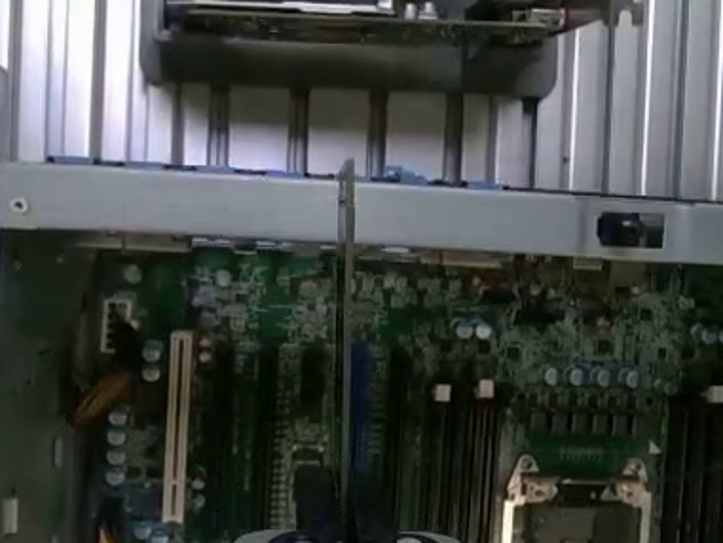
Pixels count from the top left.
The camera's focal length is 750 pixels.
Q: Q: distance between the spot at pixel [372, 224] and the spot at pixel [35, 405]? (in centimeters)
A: 13.1 centimeters.
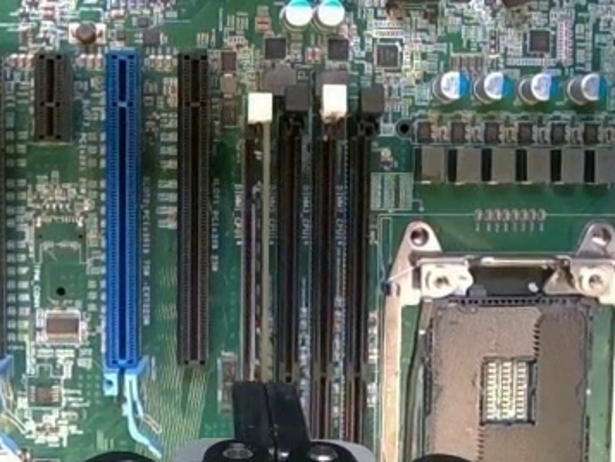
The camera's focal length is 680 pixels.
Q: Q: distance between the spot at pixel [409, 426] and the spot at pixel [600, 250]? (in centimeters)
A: 7.9 centimeters.
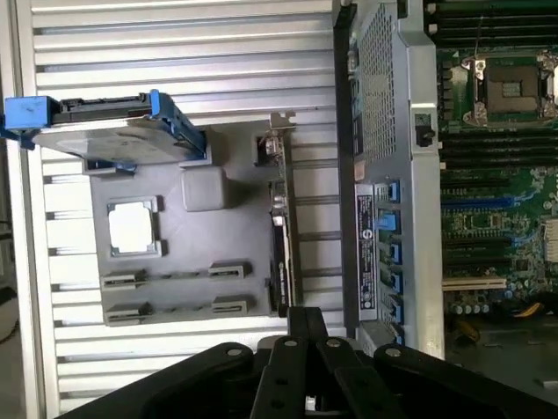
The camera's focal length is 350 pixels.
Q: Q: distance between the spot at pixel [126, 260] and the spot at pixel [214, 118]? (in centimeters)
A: 18.0 centimeters.
